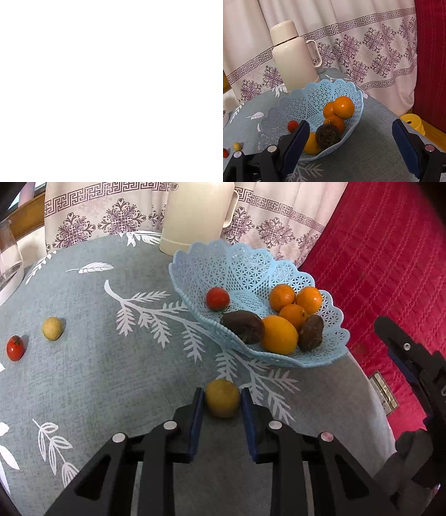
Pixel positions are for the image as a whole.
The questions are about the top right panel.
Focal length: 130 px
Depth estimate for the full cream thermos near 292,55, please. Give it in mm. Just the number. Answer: 374
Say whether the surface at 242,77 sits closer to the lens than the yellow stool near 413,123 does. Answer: yep
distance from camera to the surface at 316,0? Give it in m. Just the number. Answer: 0.522
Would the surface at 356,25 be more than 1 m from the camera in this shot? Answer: nope
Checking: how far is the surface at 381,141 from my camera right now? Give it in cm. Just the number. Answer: 18.1
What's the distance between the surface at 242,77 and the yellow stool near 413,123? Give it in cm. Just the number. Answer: 115.3
